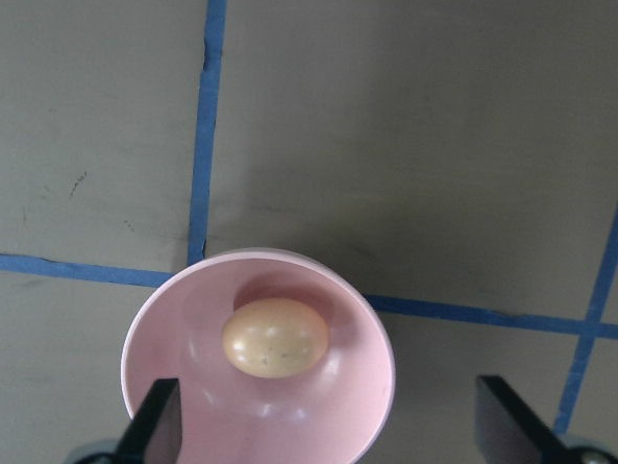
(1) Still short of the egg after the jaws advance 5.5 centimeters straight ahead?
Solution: yes
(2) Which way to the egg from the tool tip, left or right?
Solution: left
